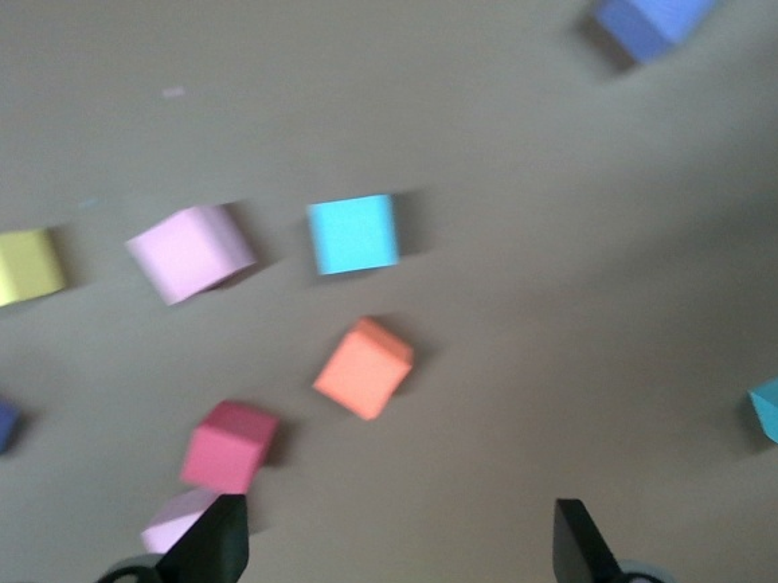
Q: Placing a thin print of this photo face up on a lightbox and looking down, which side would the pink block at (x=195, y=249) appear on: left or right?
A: left
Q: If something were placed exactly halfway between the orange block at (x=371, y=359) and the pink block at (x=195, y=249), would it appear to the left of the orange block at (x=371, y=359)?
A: yes
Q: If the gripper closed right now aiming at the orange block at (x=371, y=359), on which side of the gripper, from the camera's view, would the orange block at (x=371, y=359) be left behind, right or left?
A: left
